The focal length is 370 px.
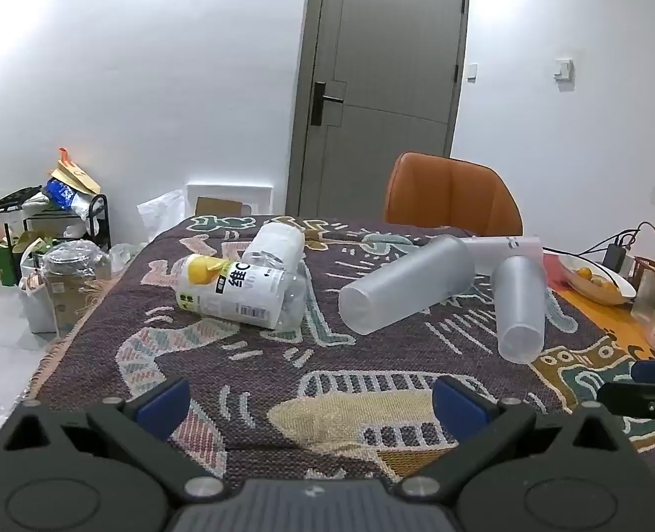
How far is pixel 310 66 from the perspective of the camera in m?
1.68

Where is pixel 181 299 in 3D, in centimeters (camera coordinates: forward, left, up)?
(35.7, 15.0, -3.3)

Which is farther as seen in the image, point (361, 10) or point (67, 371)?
point (361, 10)

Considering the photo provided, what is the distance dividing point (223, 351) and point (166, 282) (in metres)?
0.15

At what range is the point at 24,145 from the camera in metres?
1.50

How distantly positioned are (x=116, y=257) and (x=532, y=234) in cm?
185.1

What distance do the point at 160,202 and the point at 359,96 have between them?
3.716 feet

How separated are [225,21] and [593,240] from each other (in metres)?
1.85

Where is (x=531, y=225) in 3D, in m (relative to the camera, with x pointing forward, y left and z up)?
(1.305, -0.808, 0.172)

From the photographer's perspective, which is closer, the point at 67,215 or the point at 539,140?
the point at 539,140

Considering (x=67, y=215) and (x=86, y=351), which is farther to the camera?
(x=67, y=215)

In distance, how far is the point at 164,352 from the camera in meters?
0.32

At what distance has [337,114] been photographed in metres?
1.80

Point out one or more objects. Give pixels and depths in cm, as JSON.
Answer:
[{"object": "big cup", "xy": [406, 284], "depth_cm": 40.8}, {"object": "fruit bowl", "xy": [595, 276], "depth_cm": 63.9}, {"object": "orange chair", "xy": [453, 194], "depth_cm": 107.1}, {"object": "smaller cup", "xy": [518, 306], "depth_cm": 38.4}]

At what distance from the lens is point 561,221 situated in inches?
44.62

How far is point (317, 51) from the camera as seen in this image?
164.7cm

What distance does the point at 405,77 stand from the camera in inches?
69.50

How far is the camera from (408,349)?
1.236ft
